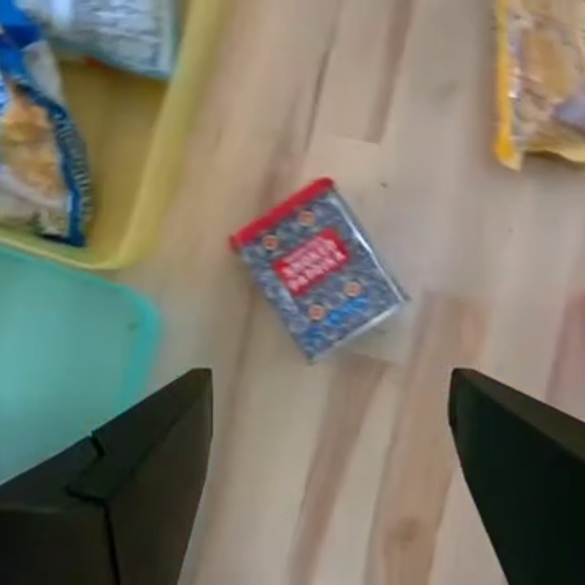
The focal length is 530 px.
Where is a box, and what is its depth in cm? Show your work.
Position in the image: (319, 268)
Edge pixels: (278, 207), (361, 333)
Apparent size = sqrt((361 - 278)^2 + (333 - 207)^2) = 151 px
Actual size: about 8.0 cm
Distance = focal length * actual size / apparent size = 530 * 8.0 / 151 = 28.1 cm
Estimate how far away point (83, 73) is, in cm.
32.8
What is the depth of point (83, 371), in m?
0.33
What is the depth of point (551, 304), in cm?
32.0
